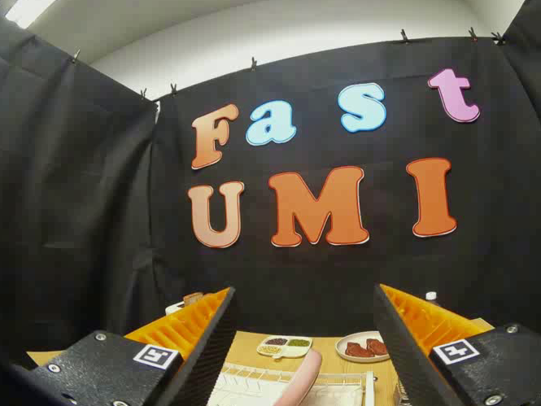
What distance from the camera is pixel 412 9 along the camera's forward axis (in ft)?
3.178

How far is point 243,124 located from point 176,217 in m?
0.545

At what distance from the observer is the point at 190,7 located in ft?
4.809

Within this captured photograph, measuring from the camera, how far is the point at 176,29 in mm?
1667

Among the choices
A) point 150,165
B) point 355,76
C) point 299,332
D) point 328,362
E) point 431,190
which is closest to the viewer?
point 328,362

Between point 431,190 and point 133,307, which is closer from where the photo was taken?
point 431,190

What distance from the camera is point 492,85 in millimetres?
686

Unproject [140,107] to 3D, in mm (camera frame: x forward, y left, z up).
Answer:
(1241, 727, 567)

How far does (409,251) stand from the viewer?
0.748 meters

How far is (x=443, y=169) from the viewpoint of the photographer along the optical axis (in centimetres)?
73.9

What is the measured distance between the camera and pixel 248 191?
1002mm

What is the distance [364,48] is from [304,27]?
19.28 inches

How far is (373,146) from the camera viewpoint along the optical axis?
848 mm

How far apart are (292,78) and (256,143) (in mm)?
386

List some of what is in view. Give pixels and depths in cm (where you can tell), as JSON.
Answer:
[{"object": "round white dish", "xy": [362, 347], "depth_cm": 63.1}, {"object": "metal basket", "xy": [403, 402]}, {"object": "small divided dish", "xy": [285, 346], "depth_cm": 69.9}, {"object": "pink plate", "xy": [295, 386]}]

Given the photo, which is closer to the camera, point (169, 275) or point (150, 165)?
point (169, 275)

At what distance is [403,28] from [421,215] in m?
1.132

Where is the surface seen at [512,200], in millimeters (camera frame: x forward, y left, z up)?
(619, -806, -16)
